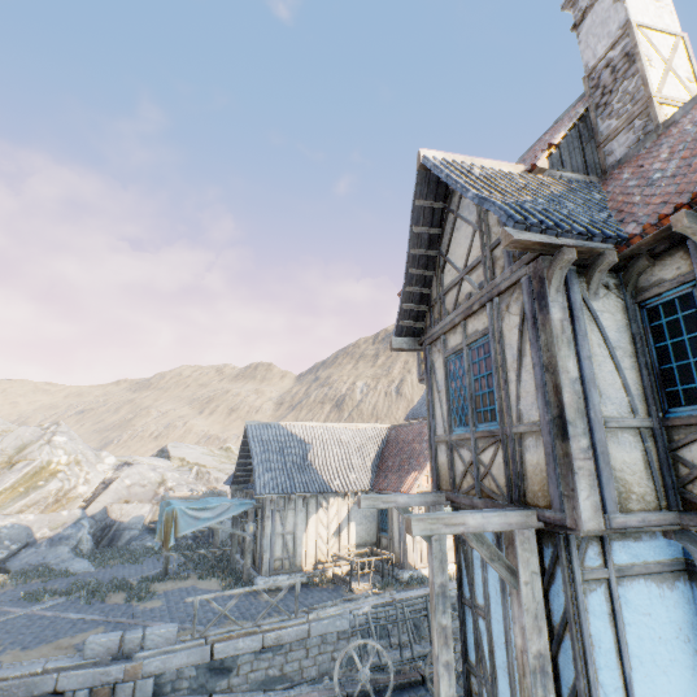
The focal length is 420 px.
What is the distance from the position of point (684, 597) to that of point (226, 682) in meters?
11.9

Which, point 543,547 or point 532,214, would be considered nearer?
point 532,214

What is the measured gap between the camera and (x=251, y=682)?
12152 millimetres

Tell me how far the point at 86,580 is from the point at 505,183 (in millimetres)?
22217

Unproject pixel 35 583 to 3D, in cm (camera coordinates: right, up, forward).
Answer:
(-1294, -975, 1880)

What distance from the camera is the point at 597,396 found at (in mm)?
4367

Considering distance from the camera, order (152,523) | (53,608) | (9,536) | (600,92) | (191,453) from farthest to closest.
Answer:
(191,453)
(152,523)
(9,536)
(53,608)
(600,92)

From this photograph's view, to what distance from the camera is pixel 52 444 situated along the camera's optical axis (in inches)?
1123

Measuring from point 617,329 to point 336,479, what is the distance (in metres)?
15.8

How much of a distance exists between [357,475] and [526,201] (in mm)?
16256

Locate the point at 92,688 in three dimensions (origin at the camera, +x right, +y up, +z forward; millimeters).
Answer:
(-6156, -8249, 11001)

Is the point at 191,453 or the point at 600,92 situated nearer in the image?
the point at 600,92

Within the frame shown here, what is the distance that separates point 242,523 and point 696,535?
2157cm

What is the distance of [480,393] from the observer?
615 cm

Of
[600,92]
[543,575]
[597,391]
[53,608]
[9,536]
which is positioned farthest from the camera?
[9,536]

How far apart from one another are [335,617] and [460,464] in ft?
31.3

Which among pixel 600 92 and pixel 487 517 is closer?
pixel 487 517

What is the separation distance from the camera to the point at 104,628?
1343cm

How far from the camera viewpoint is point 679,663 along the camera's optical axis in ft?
14.6

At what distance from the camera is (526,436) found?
5.00 m

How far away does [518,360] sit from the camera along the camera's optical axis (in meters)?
5.16

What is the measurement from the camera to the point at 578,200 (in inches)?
241

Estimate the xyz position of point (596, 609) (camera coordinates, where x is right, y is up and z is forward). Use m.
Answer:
(2.68, -2.79, 4.43)
